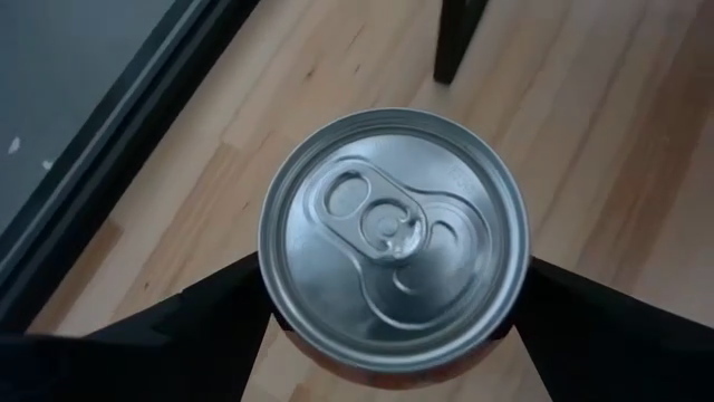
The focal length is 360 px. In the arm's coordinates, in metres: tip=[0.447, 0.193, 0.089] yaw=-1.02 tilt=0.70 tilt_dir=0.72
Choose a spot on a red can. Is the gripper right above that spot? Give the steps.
Red can: at (393, 241)
Where the gripper would land: (392, 267)
Error right in the picture ≈ 0.002 m
Error up in the picture ≈ 0.000 m
Picture right, in the arm's axes = (cos(yaw), sin(yaw)) = (cos(-1.02), sin(-1.02)) = (0.523, -0.852)
Picture up, in the arm's axes = (-sin(yaw), cos(yaw)) = (0.852, 0.523)
Move = error right × picture right + error up × picture up = 0.002 × (0.523, -0.852) + 0.000 × (0.852, 0.523) = (0.001, -0.002) m
New position = tip + move = (0.447, 0.193) + (0.001, -0.002) = (0.448, 0.191) m
Length of the move = √(0.001² + (-0.002)²) = 0.002 m
Lined up (within 0.02 m)? 0.002 < 0.02, so yes
